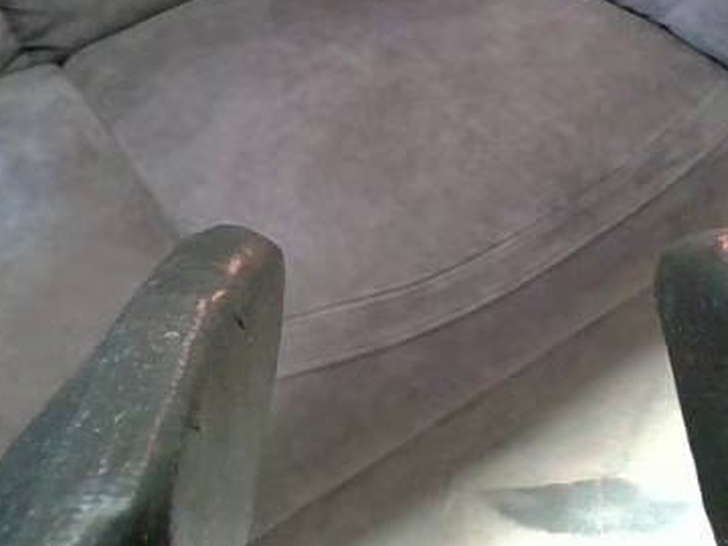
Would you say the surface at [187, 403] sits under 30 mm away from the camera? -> no
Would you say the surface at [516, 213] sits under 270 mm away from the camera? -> no
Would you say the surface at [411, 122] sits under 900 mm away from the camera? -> yes
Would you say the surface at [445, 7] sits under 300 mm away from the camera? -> no
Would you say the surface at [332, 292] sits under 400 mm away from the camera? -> no
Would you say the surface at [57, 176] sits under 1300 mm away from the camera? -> yes
